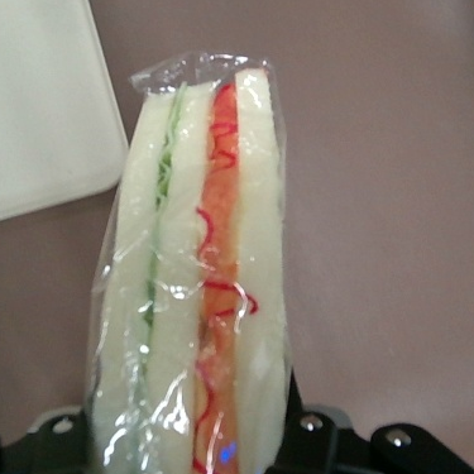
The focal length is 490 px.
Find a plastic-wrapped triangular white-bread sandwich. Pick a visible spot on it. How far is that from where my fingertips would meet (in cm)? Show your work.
Where the fingertips would meet: pixel (203, 377), depth ≈ 15.5 cm
Plastic-wrapped triangular white-bread sandwich: pixel (194, 370), depth ≈ 12.0 cm
Ahead = object depth - fingertip depth = 12.0 - 15.5 = -3.5 cm
Right of the fingertips ≈ 0.0 cm
Down from the fingertips ≈ -1.4 cm
Total distance = sqrt(ahead^2 + right^2 + down^2) = sqrt((-3.5)^2 + 0.0^2 + (-1.4)^2) = 3.8 cm
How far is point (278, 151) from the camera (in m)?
0.158
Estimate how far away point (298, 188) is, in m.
0.450
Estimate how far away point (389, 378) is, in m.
0.455
